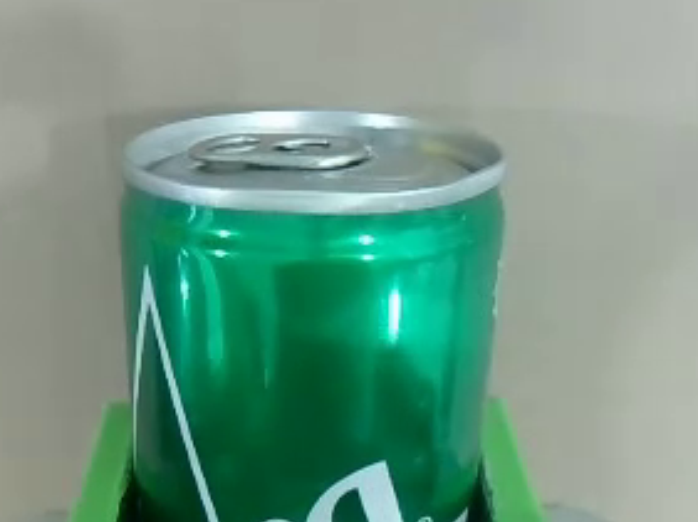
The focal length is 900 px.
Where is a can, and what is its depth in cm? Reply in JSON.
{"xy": [308, 248], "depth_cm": 10.1}
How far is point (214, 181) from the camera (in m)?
0.11
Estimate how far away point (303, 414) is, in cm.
10.5
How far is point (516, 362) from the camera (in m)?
0.17
